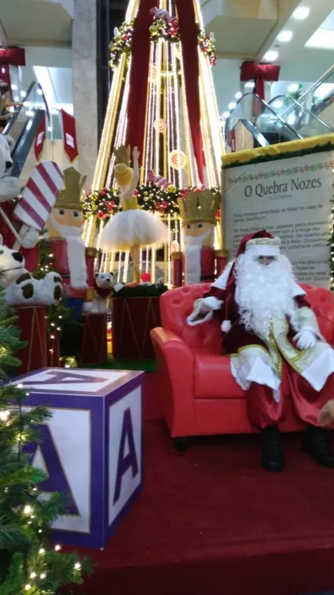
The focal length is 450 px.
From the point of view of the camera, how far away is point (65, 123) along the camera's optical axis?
20.8 ft

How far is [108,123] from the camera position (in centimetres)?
694

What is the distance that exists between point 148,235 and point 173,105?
2.99 m

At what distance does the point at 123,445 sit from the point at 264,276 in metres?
1.40

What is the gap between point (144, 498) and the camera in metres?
1.98

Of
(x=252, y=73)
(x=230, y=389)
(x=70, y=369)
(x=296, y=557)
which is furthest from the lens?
(x=252, y=73)

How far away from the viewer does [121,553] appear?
1.55 meters

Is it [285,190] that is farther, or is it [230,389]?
[285,190]

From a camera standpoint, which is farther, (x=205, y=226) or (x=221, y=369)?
(x=205, y=226)

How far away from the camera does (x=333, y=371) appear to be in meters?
2.29

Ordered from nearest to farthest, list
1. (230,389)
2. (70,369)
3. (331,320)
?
(70,369) < (230,389) < (331,320)

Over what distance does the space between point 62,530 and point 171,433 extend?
0.97 m

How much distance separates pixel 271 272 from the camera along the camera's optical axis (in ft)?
8.87

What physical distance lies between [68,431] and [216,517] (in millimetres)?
738

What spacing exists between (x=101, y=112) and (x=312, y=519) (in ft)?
36.3

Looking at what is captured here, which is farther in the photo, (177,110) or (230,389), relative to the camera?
(177,110)

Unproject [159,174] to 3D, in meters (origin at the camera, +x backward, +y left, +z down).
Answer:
(-6.95, 0.12, -1.91)

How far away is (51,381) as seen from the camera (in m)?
1.75

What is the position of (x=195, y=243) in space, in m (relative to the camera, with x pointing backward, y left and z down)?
(-5.24, -0.34, -0.63)

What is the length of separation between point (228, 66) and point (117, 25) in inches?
127

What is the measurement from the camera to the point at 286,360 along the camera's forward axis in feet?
7.99

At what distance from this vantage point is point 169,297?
3.01 metres

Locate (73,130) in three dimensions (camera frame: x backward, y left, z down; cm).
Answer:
(-645, 136, -241)
